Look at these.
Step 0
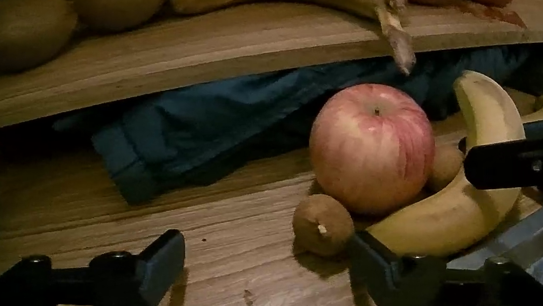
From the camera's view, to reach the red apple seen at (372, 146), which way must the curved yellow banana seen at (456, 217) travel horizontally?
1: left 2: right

1

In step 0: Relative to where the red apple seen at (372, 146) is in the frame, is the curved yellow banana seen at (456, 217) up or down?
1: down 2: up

1

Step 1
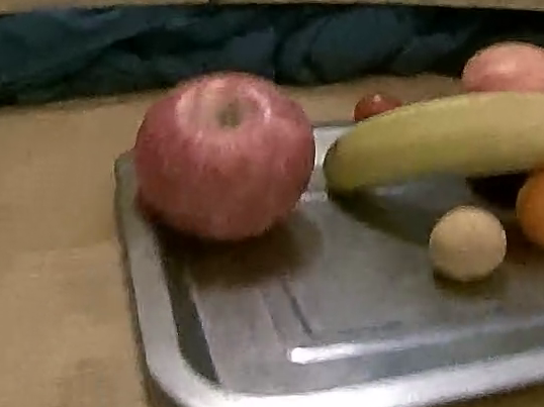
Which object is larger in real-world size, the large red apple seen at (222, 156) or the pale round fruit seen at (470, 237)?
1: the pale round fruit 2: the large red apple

2

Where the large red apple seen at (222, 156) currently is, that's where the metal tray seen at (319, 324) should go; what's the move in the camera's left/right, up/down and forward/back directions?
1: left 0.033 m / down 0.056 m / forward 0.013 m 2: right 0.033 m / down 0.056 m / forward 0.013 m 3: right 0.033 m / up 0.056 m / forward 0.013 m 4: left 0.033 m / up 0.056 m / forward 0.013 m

4

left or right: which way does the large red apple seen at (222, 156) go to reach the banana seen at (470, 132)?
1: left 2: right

2

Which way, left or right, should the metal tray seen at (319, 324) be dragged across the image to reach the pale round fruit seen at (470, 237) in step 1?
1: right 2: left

1

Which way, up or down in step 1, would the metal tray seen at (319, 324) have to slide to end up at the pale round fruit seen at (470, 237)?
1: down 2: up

2

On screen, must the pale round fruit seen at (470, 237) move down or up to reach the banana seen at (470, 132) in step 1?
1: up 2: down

1

